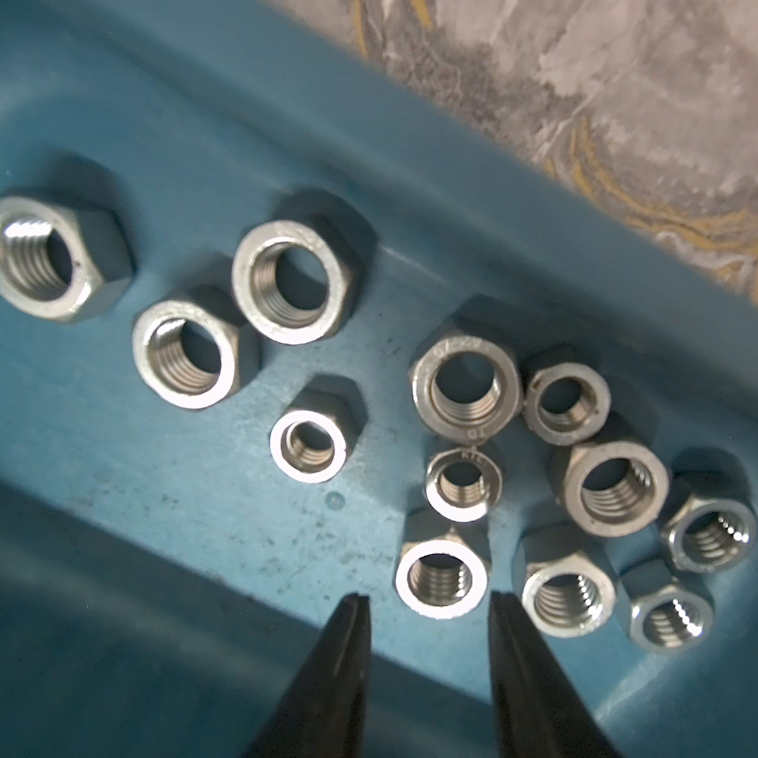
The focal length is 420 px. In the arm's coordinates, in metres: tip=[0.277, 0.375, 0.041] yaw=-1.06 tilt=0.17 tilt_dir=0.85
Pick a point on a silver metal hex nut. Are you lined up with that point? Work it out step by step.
Silver metal hex nut: pixel (290, 324)
Where the gripper would land: (440, 543)
Offset right in the picture ≈ -0.033 m
Offset up in the picture ≈ 0.058 m
Picture right, in the arm's axes = (cos(yaw), sin(yaw)) = (cos(-1.06), sin(-1.06)) = (0.489, -0.872)
Picture up, in the arm's axes = (-sin(yaw), cos(yaw)) = (0.872, 0.489)
Move = offset right * picture right + offset up * picture up = -0.033 * (0.489, -0.872) + 0.058 * (0.872, 0.489) = (0.034, 0.057) m
Goal = tip + move = (0.277, 0.375) + (0.034, 0.057) = (0.311, 0.432) m
Distance to move = sqrt(0.034^2 + 0.057^2) = 0.066 m
Lined up (within 0.02 m)? 0.066 >= 0.02, so no
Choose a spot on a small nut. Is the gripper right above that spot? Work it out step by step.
Small nut: pixel (442, 572)
Where the gripper would land: (440, 543)
Offset right in the picture ≈ 0.001 m
Offset up in the picture ≈ -0.008 m
Picture right, in the arm's axes = (cos(yaw), sin(yaw)) = (cos(-1.06), sin(-1.06)) = (0.489, -0.872)
Picture up, in the arm's axes = (-sin(yaw), cos(yaw)) = (0.872, 0.489)
Move = offset right * picture right + offset up * picture up = 0.001 * (0.489, -0.872) + (-0.008) * (0.872, 0.489) = (-0.006, -0.005) m
Goal = tip + move = (0.277, 0.375) + (-0.006, -0.005) = (0.271, 0.370) m
Distance to move = sqrt((-0.006)^2 + (-0.005)^2) = 0.008 m
Lined up (within 0.02 m)? 0.008 < 0.02, so yes
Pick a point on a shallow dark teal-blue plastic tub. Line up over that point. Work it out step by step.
Shallow dark teal-blue plastic tub: pixel (101, 577)
Where the gripper would land: (440, 543)
Offset right in the picture ≈ -0.095 m
Offset up in the picture ≈ -0.011 m
Picture right, in the arm's axes = (cos(yaw), sin(yaw)) = (cos(-1.06), sin(-1.06)) = (0.489, -0.872)
Picture up, in the arm's axes = (-sin(yaw), cos(yaw)) = (0.872, 0.489)
Move = offset right * picture right + offset up * picture up = -0.095 * (0.489, -0.872) + (-0.011) * (0.872, 0.489) = (-0.056, 0.077) m
Goal = tip + move = (0.277, 0.375) + (-0.056, 0.077) = (0.221, 0.452) m
Distance to move = sqrt((-0.056)^2 + 0.077^2) = 0.095 m
Lined up to begin with (within 0.02 m)? 0.095 >= 0.02, so no
